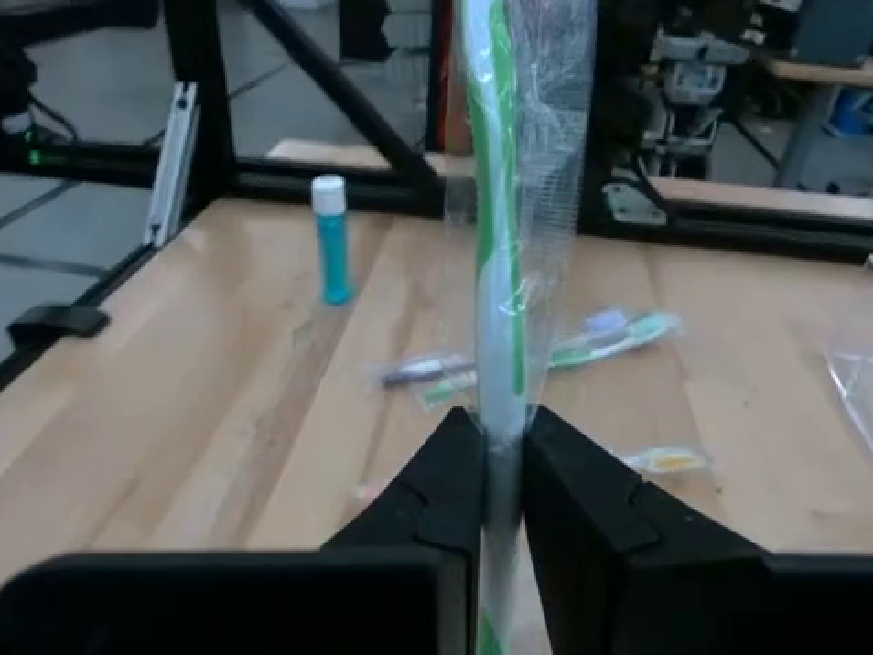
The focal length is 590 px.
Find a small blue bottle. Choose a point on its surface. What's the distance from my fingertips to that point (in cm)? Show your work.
Where the fingertips would meet: pixel (497, 429), depth ≈ 10.9 cm
Small blue bottle: pixel (330, 200), depth ≈ 40.8 cm
Forward = object depth − fingertip depth = 40.8 − 10.9 = 29.9 cm
Right of the fingertips ≈ -8.6 cm
Down from the fingertips ≈ -10.7 cm
Distance = √(forward² + right² + down²) = √(29.9² + (-8.6)² + (-10.7)²) = 32.9 cm
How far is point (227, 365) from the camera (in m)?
0.38
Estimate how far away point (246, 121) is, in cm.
321.1
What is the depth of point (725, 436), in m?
0.35
